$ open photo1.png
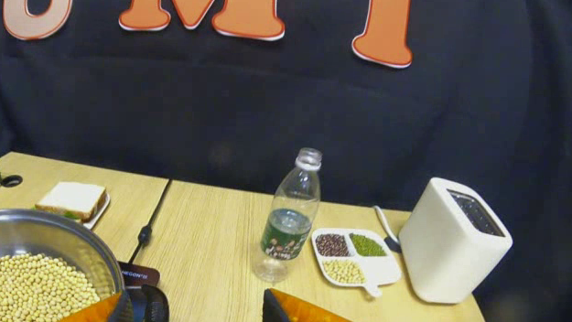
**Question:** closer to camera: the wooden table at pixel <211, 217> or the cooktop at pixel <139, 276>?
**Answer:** the cooktop

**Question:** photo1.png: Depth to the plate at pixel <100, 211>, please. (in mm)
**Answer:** 429 millimeters

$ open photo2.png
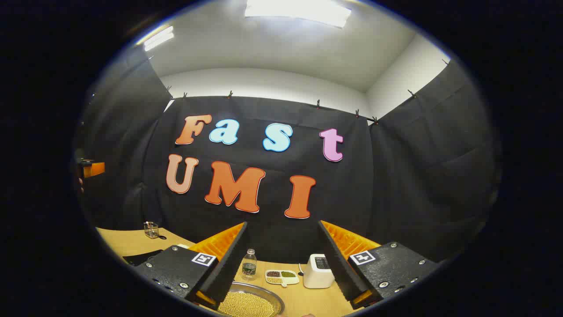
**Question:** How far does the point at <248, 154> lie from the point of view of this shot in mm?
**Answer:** 901 millimeters

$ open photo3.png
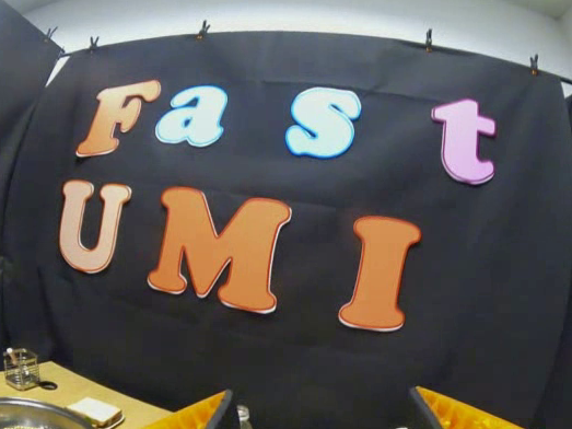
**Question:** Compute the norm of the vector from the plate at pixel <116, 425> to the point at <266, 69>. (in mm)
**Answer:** 1163 millimeters

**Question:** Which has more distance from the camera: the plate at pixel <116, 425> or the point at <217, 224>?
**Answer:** the point at <217, 224>

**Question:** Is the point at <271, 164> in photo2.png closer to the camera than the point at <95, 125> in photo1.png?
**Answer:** no

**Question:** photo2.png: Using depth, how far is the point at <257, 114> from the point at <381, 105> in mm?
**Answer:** 1689 millimeters

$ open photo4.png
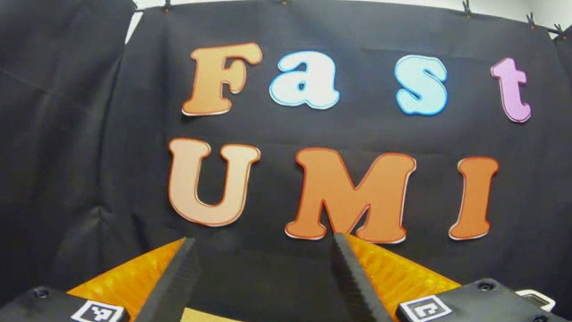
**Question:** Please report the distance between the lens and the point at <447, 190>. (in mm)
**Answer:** 792 millimeters

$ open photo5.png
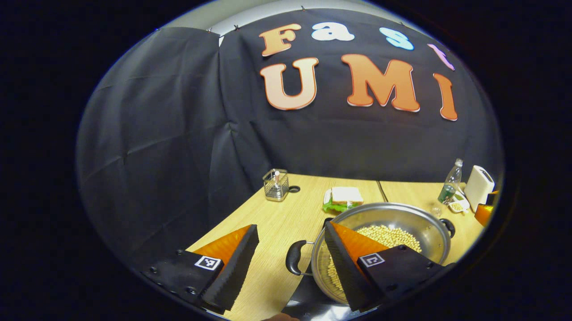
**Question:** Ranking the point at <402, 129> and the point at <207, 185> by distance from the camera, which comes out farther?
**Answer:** the point at <207, 185>

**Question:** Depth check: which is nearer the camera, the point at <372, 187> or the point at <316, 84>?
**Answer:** the point at <372, 187>

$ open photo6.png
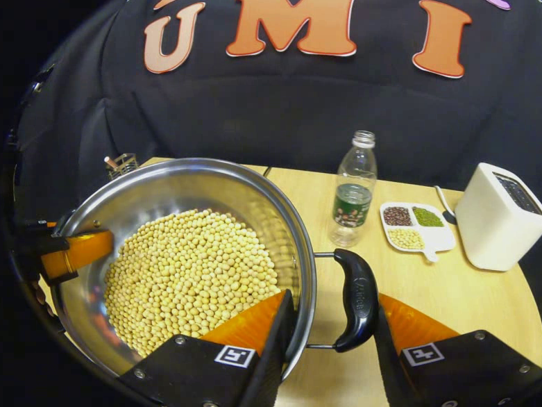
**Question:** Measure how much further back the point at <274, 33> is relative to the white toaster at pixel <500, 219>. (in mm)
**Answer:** 215 millimeters

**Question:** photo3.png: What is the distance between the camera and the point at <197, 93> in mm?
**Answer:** 1015 millimeters

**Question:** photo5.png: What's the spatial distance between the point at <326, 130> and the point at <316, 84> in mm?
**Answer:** 258 millimeters

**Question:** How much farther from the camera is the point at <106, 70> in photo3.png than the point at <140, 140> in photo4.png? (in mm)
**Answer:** 166 millimeters

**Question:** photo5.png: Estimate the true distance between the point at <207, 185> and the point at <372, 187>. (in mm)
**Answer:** 786 millimeters

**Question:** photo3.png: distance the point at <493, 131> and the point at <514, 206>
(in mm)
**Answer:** 253 millimeters

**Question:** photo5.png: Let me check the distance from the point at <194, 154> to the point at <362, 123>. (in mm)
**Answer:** 819 millimeters

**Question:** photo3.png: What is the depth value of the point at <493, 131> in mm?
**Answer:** 837 millimeters

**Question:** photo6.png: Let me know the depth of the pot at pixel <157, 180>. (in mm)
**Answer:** 230 millimeters

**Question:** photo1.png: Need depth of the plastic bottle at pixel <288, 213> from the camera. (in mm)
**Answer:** 362 millimeters

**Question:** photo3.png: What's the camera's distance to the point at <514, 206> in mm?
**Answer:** 779 millimeters

